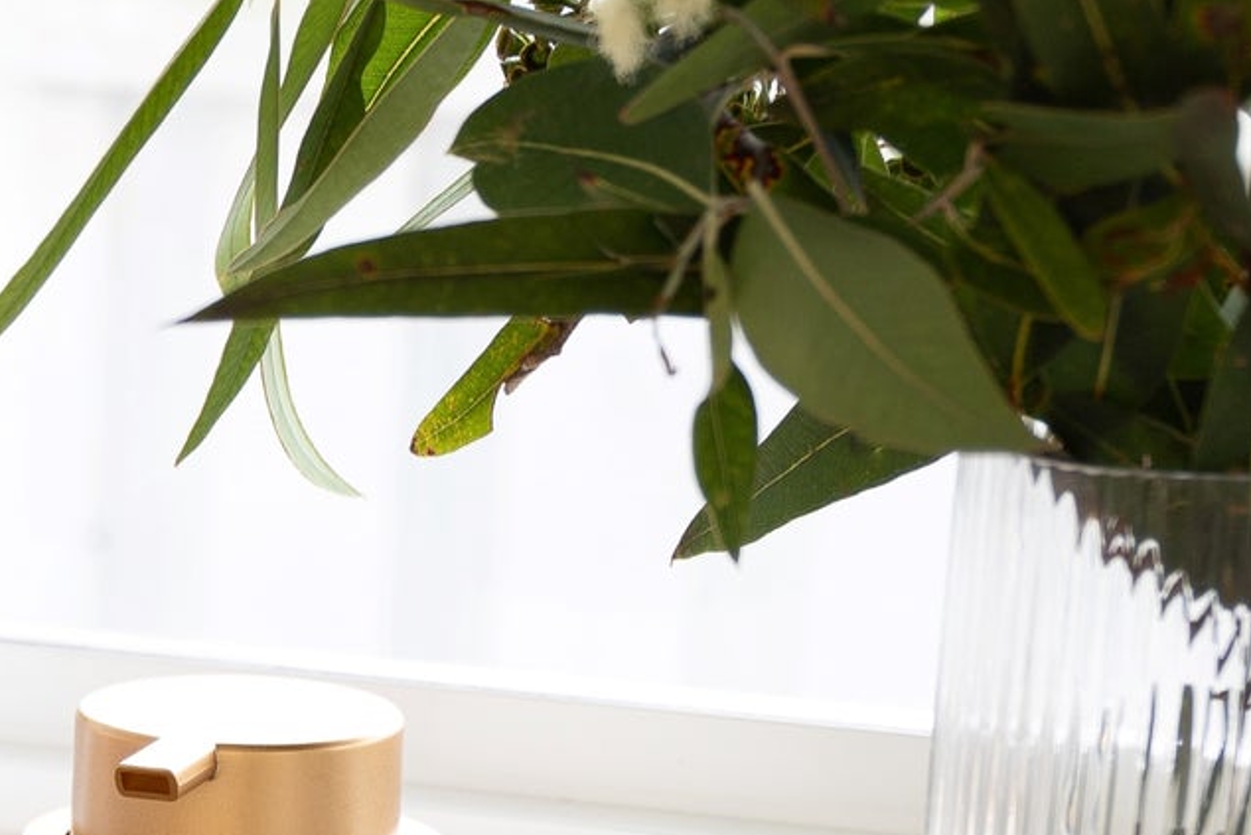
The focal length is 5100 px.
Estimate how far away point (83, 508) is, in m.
1.105
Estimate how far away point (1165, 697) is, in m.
0.750
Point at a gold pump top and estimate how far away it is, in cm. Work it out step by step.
Location: (235, 782)
Opposite edges: (73, 776), (399, 784)
Apparent span = √((399 − 73)² + (784 − 776)²) = 326 px
True span ≈ 5.5 cm
Distance = focal length × true span / apparent span = 5100 × 5.5 / 326 = 86.0 cm
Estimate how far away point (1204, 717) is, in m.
0.748
